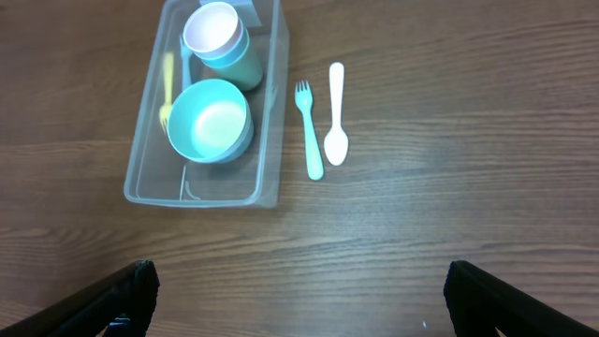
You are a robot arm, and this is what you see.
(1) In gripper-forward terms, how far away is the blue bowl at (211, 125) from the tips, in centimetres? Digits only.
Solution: 38.1
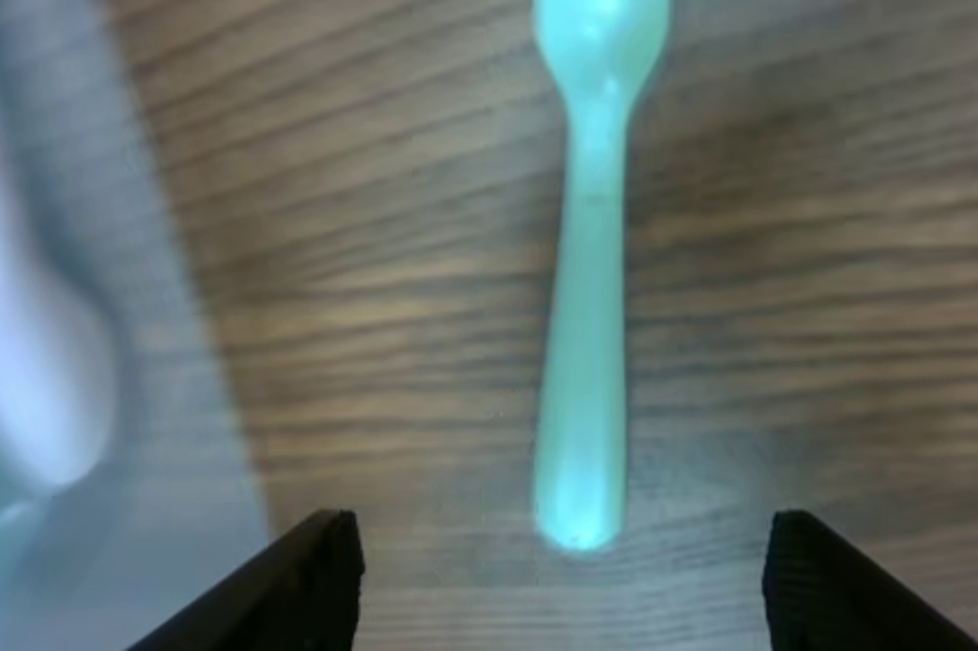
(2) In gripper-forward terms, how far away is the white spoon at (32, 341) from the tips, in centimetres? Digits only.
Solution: 9.5
